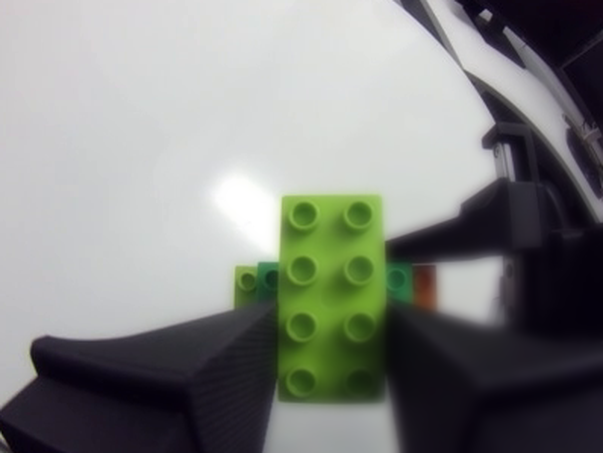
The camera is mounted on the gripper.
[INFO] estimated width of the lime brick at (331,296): 3.0 cm.
